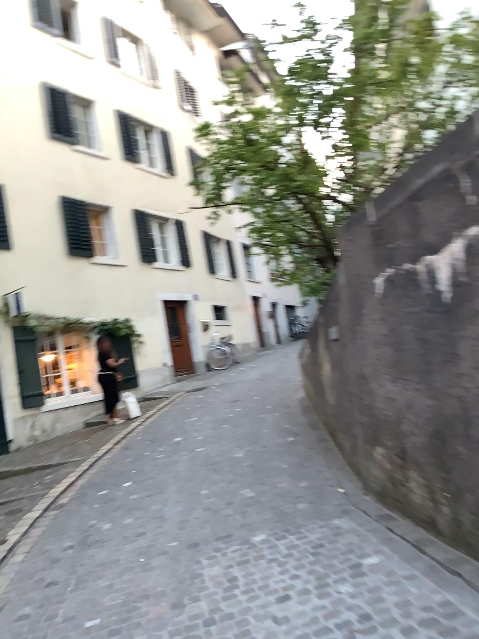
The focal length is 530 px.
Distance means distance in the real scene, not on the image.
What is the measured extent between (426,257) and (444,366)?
2.14ft

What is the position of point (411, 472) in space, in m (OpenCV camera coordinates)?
(1.11, 1.02, 3.42)

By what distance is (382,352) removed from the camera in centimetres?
382

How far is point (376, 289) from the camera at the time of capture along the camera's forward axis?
3.87 meters

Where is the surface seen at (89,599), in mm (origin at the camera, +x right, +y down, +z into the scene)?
(-916, 1766, 3277)

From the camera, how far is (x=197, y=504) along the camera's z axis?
475 centimetres

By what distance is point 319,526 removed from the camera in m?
3.72

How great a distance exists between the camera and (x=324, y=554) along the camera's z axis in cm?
328

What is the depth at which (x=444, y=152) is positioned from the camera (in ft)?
9.63

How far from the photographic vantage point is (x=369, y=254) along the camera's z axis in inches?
155

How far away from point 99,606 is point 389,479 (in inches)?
80.7

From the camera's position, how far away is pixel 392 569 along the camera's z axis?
115 inches

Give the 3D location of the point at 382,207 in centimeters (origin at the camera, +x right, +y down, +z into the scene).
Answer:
(101, -74, 375)

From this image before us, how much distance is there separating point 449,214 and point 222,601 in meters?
2.47

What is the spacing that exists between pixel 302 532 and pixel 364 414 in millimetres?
1045

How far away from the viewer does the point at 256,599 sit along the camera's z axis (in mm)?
2895
